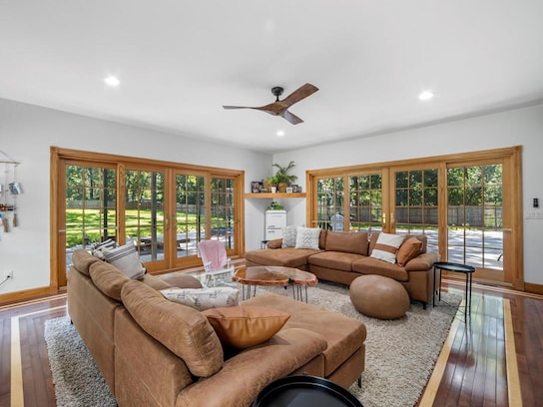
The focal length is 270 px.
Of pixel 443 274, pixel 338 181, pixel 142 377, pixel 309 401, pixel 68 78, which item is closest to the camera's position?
pixel 309 401

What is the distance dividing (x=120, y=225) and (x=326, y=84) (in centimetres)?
390

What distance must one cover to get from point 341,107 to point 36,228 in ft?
15.2

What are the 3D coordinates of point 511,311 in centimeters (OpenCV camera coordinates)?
(281, 127, 343)

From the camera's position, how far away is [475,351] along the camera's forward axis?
2518mm

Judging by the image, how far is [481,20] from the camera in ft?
7.13

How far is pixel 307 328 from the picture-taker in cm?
186

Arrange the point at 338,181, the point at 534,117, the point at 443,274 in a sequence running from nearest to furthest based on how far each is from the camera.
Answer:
1. the point at 534,117
2. the point at 443,274
3. the point at 338,181

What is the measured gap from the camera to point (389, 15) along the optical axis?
2074 mm

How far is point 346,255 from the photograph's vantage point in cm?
449

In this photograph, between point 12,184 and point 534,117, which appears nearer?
point 12,184

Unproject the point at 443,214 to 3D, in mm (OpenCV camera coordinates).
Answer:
(2942, 193, 4914)

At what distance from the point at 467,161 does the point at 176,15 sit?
15.9ft

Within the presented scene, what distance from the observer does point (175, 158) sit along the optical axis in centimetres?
524

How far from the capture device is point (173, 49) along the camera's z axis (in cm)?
241

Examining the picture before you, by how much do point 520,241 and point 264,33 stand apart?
4.63 meters

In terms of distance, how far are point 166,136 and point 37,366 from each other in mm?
3961

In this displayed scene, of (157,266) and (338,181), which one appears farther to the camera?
(338,181)

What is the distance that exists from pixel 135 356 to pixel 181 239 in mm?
4195

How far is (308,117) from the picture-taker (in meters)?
4.38

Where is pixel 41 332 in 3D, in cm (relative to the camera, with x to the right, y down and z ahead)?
(-233, 130, 265)

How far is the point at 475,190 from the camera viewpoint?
15.4 ft

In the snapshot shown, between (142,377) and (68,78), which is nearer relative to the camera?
(142,377)
